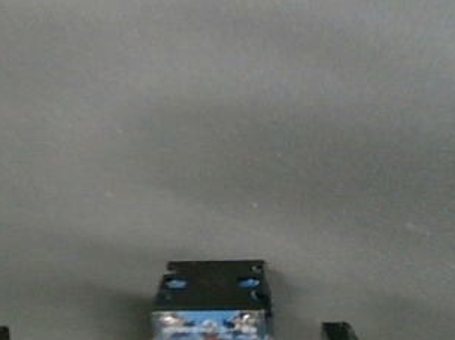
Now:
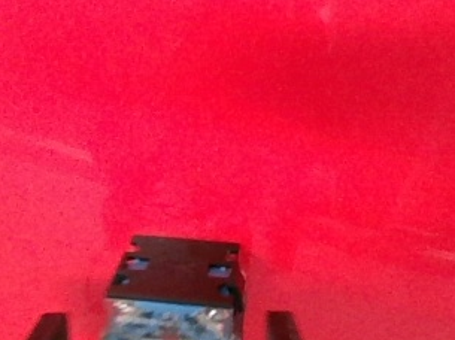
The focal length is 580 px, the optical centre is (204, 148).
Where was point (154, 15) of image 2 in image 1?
out of view
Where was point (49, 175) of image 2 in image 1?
out of view
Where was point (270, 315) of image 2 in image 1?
on the gripper
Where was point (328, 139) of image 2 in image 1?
out of view
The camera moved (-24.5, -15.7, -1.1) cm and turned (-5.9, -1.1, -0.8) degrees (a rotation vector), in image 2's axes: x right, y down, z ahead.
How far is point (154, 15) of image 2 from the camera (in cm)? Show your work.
Same point in image 1: out of view, so can't triangulate
Estimated depth ≈ 14.1 cm
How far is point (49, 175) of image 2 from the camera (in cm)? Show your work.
Same point in image 1: out of view, so can't triangulate
Estimated depth ≈ 16.3 cm
